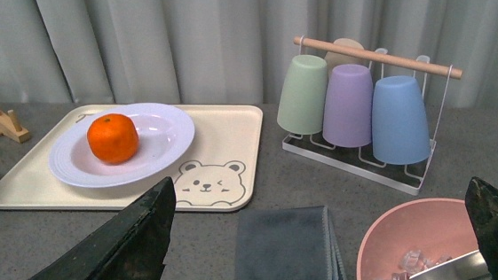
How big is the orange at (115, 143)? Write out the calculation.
Physical size ≈ 7.9 cm
Edges: (102, 116), (124, 160)
Size in pixels = √((124 - 102)² + (160 - 116)²) = 49 px
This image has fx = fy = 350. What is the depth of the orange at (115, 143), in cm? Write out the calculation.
Depth = focal length × physical size / size in pixels = 350 × 7.9 / 49 = 56.4 cm
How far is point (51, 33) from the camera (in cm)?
65.8
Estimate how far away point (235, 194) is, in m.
0.52
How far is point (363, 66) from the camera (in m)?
0.51
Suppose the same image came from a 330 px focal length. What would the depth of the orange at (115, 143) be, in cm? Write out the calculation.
Depth = focal length × physical size / size in pixels = 330 × 7.9 / 49 = 53.2 cm
